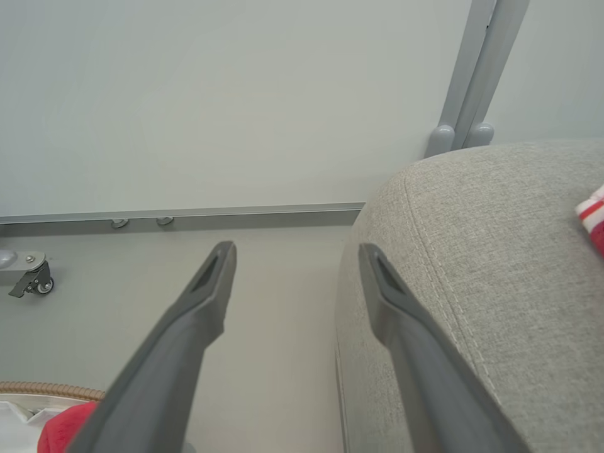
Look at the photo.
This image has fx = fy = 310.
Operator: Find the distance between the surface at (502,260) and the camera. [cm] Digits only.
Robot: 17.5
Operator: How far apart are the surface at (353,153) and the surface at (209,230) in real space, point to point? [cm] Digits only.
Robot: 35.4
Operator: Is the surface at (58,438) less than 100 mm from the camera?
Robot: No.
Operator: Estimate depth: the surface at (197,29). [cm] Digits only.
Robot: 40.1
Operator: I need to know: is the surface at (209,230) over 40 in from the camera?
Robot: No.
